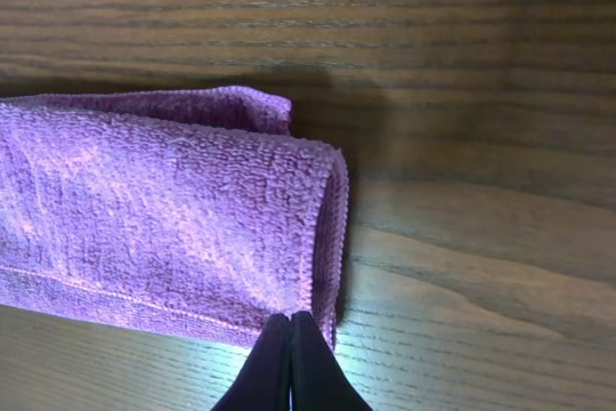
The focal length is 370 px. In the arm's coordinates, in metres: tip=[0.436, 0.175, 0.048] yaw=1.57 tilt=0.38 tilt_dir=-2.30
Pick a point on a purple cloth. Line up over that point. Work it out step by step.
Purple cloth: pixel (135, 210)
Going straight down, the gripper lands at: (311, 293)
Offset right in the picture ≈ -0.073 m
Offset up in the picture ≈ 0.022 m
Picture right, in the arm's axes = (cos(yaw), sin(yaw)) = (cos(1.57), sin(1.57)) = (0.001, 1.000)
Picture up, in the arm's axes = (-sin(yaw), cos(yaw)) = (-1.000, 0.001)
Move = offset right × picture right + offset up × picture up = -0.073 × (0.001, 1.000) + 0.022 × (-1.000, 0.001) = (-0.022, -0.073) m
New position = tip + move = (0.436, 0.175) + (-0.022, -0.073) = (0.414, 0.102) m
Distance to move = √((-0.022)² + (-0.073)²) = 0.076 m
Lined up before moving (within 0.02 m)? 0.076 ≥ 0.02, so no
